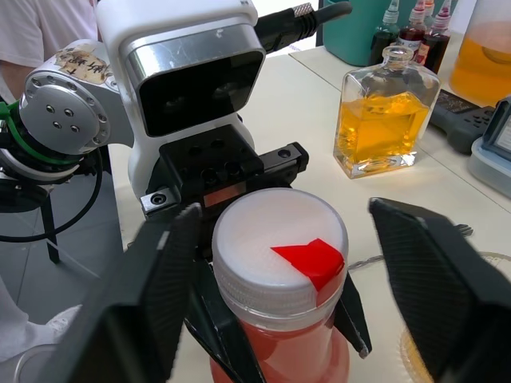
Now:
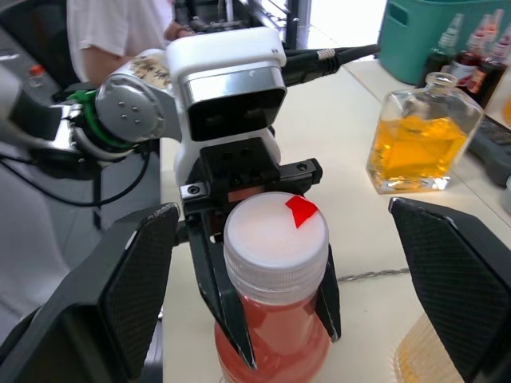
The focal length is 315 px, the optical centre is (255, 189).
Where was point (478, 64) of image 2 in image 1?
[422, 38]
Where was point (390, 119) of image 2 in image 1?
[352, 100]
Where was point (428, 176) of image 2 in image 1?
[395, 154]
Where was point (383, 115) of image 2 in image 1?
[344, 97]
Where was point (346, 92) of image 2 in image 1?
[299, 81]
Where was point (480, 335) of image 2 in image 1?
on the gripper
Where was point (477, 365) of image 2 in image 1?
on the gripper
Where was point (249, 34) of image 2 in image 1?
out of view
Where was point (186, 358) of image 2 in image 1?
out of view
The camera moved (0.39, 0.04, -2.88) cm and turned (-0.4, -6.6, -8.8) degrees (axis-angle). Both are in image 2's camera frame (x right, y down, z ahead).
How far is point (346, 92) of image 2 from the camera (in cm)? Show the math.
Match in image 1: (299, 81)
Lens distortion: small
Without the rotation = (299, 81) rotated by (0.4, 6.6, 8.8) degrees = (354, 87)
Shift in x = 354 − 346 = 8 px, too small to triangulate
Depth by eye ≈ 58.2 cm
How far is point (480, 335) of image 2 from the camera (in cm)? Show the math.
Match in image 1: it moves with the camera, so can't triangulate
Depth by eye ≈ 6.4 cm
